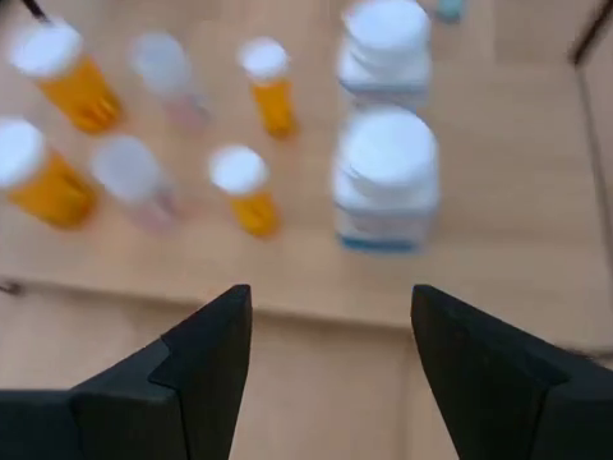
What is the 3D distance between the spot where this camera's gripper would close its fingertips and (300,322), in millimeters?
179

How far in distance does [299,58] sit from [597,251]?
28.4 centimetres

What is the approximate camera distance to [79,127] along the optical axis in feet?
0.998

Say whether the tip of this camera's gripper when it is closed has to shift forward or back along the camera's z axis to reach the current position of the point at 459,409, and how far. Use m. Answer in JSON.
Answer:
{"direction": "back", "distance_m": 0.028}

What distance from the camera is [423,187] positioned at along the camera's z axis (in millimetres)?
186

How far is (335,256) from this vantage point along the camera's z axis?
0.824 ft

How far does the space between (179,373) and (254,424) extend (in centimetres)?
22.1

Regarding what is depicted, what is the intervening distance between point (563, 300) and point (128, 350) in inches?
10.81

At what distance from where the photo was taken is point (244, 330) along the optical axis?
9.3cm

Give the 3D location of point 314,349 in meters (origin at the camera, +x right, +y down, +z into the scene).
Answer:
(0.005, 0.079, 0.275)

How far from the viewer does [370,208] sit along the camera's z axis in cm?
19.5

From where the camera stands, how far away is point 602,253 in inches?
9.34

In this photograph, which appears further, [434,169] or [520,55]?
[520,55]

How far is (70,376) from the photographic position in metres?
0.280

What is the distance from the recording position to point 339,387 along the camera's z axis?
0.263 meters

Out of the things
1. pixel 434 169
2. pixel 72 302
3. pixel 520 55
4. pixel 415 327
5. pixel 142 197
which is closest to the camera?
pixel 415 327

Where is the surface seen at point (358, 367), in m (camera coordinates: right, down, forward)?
(0.033, 0.089, 0.267)

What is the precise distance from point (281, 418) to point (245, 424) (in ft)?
0.076

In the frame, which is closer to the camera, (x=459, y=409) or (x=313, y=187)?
(x=459, y=409)

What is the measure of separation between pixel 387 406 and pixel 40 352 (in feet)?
0.806

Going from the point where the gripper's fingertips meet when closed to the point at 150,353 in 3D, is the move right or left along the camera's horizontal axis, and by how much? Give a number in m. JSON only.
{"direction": "left", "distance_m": 0.032}

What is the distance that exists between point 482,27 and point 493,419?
40.1 centimetres

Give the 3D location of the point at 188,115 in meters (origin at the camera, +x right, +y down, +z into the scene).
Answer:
(-0.083, -0.081, 0.289)

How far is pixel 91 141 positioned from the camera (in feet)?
1.013

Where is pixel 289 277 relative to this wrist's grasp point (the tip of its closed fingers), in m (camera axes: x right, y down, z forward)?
(-0.017, 0.009, 0.138)

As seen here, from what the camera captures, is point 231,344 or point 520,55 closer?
point 231,344

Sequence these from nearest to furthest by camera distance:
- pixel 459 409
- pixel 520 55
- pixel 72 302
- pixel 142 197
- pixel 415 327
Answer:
pixel 459 409
pixel 415 327
pixel 142 197
pixel 72 302
pixel 520 55
